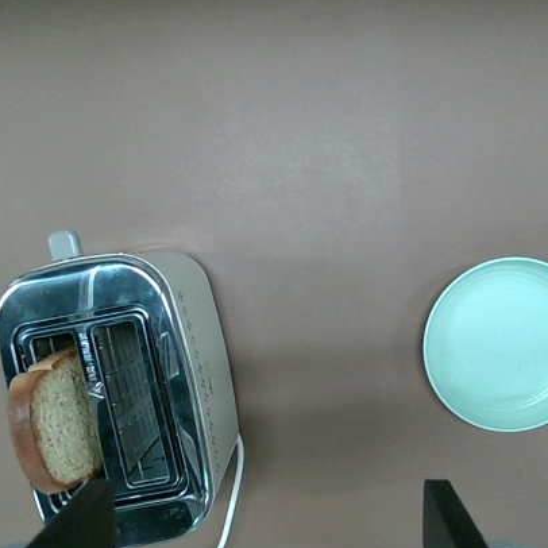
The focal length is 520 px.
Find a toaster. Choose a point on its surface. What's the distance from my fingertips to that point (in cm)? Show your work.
Where the fingertips would meet: at (271, 488), depth ≈ 16.4 cm
Toaster: at (135, 312), depth ≈ 42.3 cm
Forward = object depth − fingertip depth = 42.3 − 16.4 = 25.9 cm
Right of the fingertips ≈ -12.6 cm
Down from the fingertips ≈ -4.5 cm
Distance = √(forward² + right² + down²) = √(25.9² + (-12.6)² + (-4.5)²) = 29.2 cm
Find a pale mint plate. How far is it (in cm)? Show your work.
Pixel: (510, 342)
Edge pixels: (511, 258), (511, 431)
Span in the image = 431 − 258 = 173 px
Physical span ≈ 19.8 cm
Distance from the camera = focal length × physical span ÷ span in the image = 520 × 19.8 ÷ 173 = 59.5 cm
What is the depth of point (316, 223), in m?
0.596
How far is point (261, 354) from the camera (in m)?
0.611
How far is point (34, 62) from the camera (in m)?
0.581
